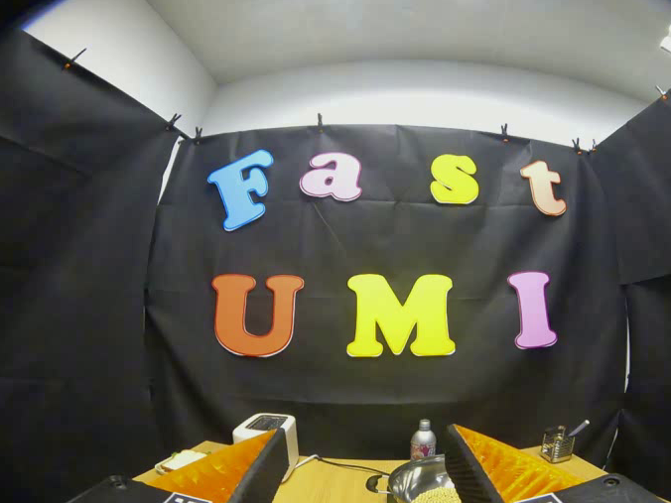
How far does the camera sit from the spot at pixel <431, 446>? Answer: About 55.3 cm
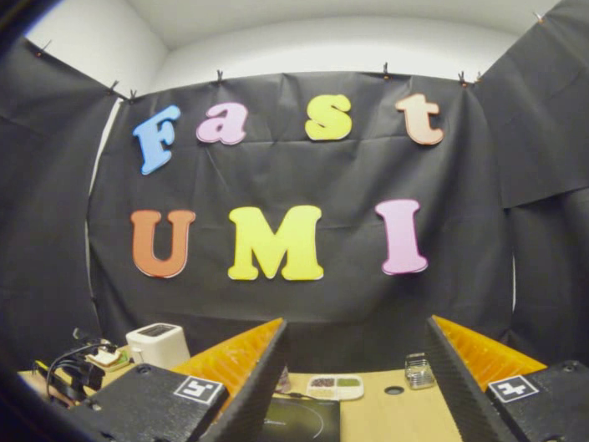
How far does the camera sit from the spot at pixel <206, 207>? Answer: About 106.3 cm
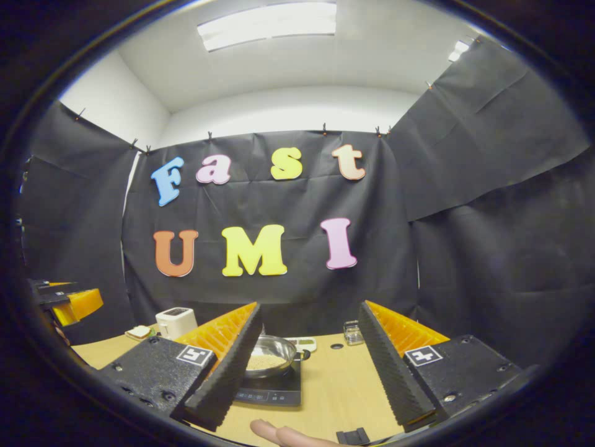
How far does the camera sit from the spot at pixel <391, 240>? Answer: About 102.5 cm
